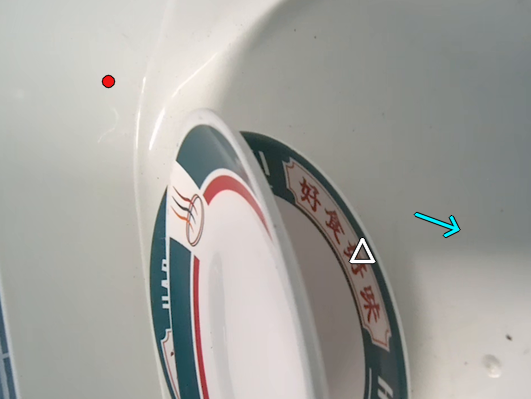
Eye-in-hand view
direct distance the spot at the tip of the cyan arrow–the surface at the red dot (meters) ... 0.19
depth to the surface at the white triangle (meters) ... 0.13
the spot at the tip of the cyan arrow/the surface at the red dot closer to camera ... spot at the tip of the cyan arrow
